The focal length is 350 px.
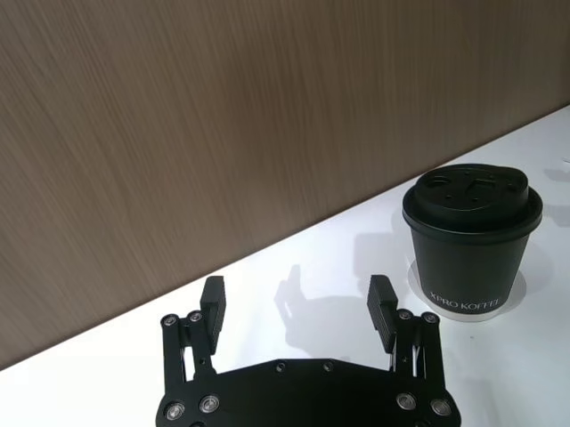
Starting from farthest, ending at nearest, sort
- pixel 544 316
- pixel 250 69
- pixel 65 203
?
pixel 250 69
pixel 65 203
pixel 544 316

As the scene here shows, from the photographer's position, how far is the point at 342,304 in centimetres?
32.0

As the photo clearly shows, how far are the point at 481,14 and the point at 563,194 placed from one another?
248mm

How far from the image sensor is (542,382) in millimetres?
216

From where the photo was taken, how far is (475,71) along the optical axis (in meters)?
0.476

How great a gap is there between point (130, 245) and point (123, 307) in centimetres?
7.2

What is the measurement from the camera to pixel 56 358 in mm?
310

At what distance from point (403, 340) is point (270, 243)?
0.285 m

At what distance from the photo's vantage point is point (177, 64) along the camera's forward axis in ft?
1.009

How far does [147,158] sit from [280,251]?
0.178m

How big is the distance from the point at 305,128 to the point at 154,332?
0.847ft

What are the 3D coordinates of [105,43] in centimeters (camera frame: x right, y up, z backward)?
(-14.3, 13.8, -27.8)

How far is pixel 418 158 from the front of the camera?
1.603 ft

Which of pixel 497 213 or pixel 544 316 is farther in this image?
pixel 544 316

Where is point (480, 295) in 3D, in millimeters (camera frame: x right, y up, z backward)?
(143, -59, -253)

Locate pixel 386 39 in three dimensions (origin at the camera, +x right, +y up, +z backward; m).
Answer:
(0.116, 0.200, -0.395)

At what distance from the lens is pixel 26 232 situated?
304 millimetres

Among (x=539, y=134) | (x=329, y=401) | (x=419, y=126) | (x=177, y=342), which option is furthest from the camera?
(x=539, y=134)

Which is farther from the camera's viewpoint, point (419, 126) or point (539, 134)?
point (539, 134)

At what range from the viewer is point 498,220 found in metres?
0.214

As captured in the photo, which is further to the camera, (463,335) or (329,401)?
(463,335)

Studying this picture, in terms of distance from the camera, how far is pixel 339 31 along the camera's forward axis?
36.7 centimetres

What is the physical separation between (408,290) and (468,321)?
6.1 cm
